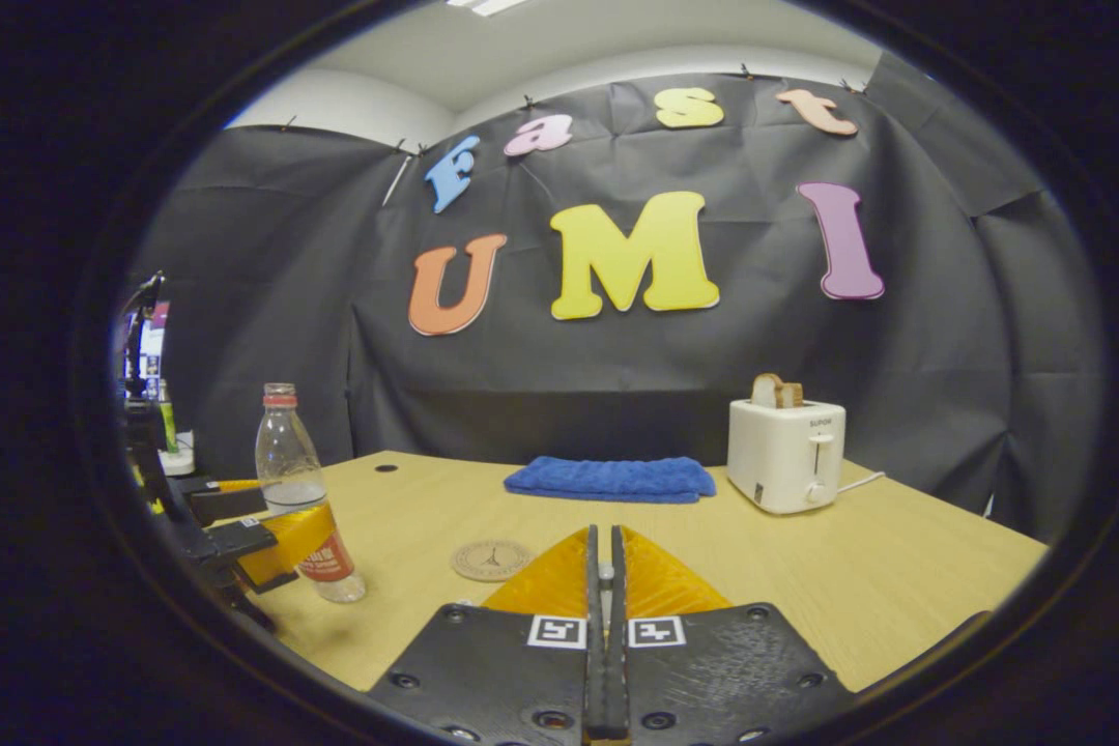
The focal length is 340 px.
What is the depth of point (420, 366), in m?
0.799
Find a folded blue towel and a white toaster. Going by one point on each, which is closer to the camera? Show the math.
Folded blue towel: pixel (611, 479), depth ~ 60.6 cm
White toaster: pixel (786, 456), depth ~ 39.9 cm
Depths: 39.9 < 60.6
Answer: white toaster
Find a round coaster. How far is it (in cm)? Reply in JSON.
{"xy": [491, 560], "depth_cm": 31.8}
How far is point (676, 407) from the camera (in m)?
0.681
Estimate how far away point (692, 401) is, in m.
0.669
